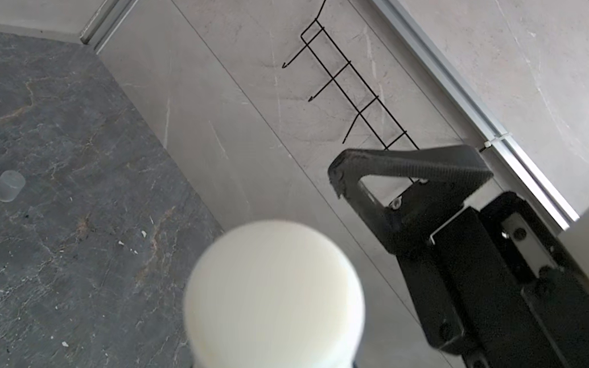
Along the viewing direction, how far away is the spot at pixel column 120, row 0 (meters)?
Roughly 0.735m.

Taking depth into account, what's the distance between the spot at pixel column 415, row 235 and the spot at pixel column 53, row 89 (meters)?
Roughly 0.621m.

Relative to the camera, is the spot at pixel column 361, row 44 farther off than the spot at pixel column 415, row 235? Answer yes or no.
Yes.

